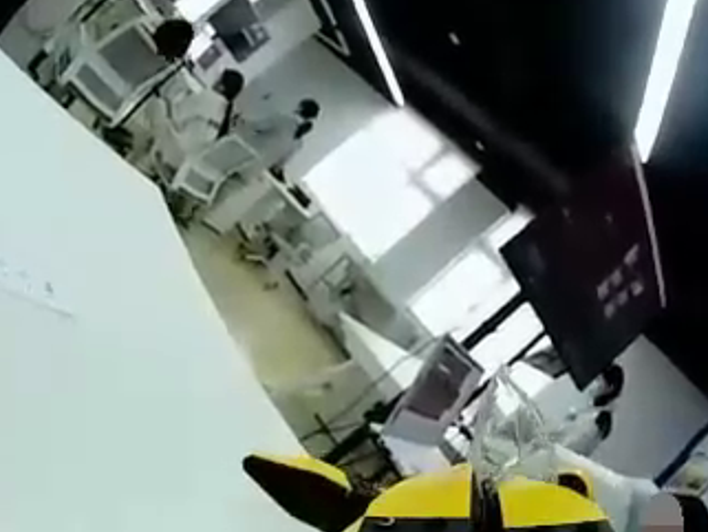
How far is pixel column 455, row 206 to pixel column 563, row 9? (Unit: feet) No need to be exact. Say it as you would aloud. -> ten feet
Please tell me the depth of pixel column 563, row 9 as seen from the camera. (Unit: feet) No need to be exact. Say it as you would aloud. -> eight feet
pixel column 181, row 210 further from lens than pixel column 347, row 230 -> no
Tell me the distance between pixel column 554, row 164 and pixel column 181, row 210. (Unit: feet) No need to be exact. Say it as you would aloud. -> eleven feet
Which is nearer to the camera, would you say: pixel column 411, row 89 or pixel column 554, row 164? -> pixel column 554, row 164
